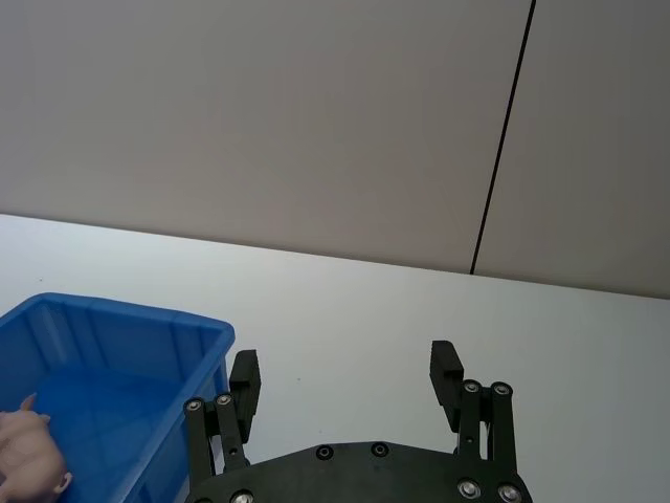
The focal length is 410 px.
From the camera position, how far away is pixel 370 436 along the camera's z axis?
322 mm

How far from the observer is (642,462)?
12.13 inches

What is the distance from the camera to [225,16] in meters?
0.442

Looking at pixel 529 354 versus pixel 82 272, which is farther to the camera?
pixel 82 272

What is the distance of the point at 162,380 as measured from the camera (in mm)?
353

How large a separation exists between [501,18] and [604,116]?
14.4 centimetres

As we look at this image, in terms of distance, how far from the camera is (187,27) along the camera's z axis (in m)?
0.454

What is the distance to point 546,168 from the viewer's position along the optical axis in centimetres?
44.8

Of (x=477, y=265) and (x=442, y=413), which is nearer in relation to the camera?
(x=442, y=413)

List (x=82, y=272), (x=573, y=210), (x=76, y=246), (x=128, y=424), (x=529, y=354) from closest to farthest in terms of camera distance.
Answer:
(x=128, y=424) → (x=529, y=354) → (x=573, y=210) → (x=82, y=272) → (x=76, y=246)

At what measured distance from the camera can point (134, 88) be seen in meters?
0.499

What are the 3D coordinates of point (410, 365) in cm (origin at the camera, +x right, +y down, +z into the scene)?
(7.2, 10.7, 38.9)

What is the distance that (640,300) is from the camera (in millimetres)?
482

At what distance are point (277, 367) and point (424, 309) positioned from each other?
0.581ft

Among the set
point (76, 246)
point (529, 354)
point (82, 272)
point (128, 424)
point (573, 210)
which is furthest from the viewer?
point (76, 246)

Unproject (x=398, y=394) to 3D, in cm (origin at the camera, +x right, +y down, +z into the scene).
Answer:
(5.6, 12.4, 35.9)

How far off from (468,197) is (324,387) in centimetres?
27.5

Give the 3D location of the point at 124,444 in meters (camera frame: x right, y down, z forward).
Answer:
(-0.155, 0.143, 0.302)

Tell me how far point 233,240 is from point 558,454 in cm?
44.2

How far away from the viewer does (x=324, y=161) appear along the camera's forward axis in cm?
49.7

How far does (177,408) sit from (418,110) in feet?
1.212

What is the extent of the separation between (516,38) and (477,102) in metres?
0.066
